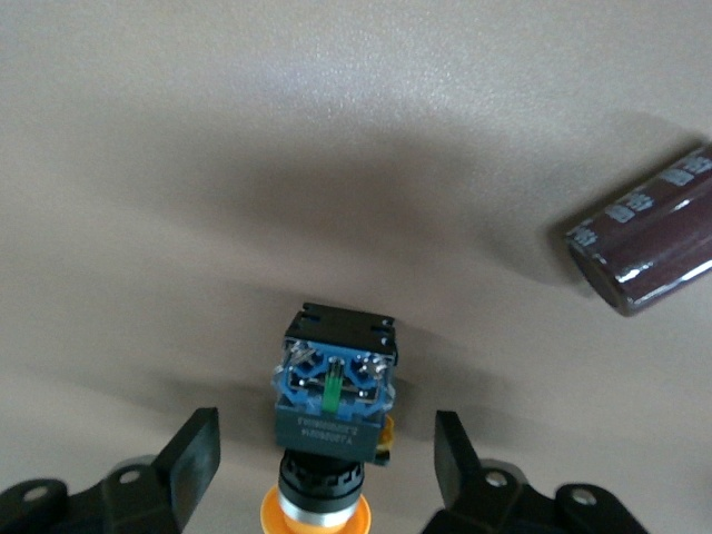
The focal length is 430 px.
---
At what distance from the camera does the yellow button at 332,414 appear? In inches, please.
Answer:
5.1 inches
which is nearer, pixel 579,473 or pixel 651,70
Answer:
pixel 651,70
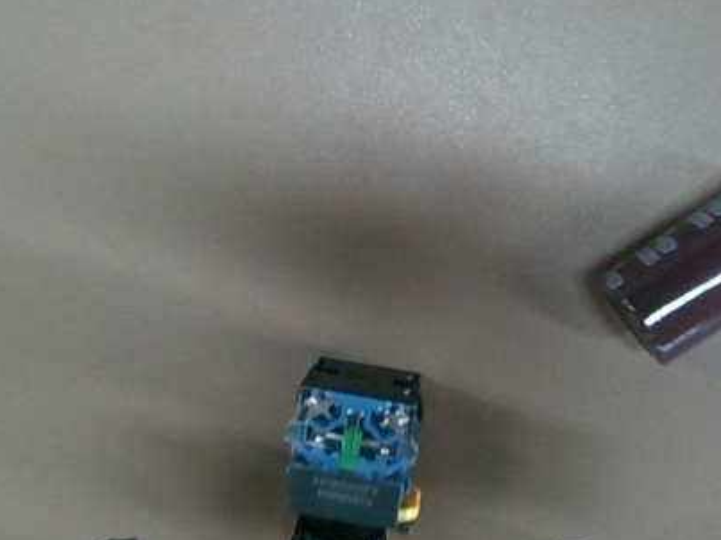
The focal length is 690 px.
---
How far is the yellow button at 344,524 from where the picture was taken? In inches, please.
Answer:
7.7 inches
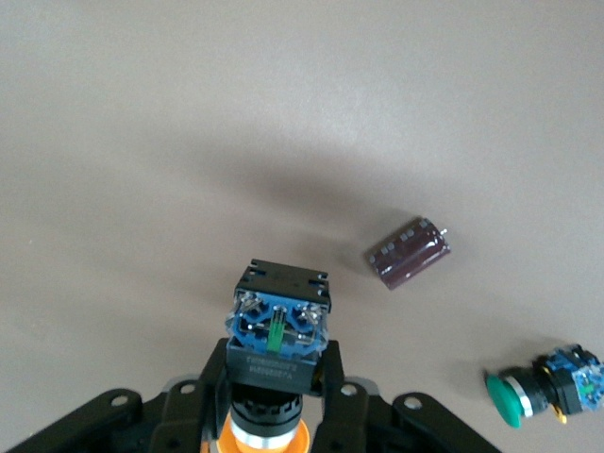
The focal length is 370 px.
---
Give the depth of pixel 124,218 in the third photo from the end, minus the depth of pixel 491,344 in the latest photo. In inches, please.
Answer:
-5.7 inches
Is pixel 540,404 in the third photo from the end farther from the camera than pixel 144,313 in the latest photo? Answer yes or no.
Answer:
no
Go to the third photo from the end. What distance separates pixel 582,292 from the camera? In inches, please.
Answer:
5.6 inches
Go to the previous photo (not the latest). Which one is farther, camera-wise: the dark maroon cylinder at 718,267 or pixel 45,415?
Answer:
pixel 45,415
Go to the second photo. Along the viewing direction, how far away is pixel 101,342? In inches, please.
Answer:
8.6 inches
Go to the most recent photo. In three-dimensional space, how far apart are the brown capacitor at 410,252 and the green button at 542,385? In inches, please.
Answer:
5.9 inches
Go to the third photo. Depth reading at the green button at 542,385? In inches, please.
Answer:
10.7 inches
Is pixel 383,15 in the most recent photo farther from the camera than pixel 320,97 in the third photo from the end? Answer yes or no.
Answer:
yes
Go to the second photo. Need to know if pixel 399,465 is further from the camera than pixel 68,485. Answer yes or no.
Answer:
no
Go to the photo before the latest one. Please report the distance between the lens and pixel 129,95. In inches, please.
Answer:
8.0 inches
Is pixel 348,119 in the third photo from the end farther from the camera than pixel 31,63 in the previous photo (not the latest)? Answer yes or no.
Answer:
no
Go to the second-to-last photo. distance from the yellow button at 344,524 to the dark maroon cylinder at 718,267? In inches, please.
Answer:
4.8 inches
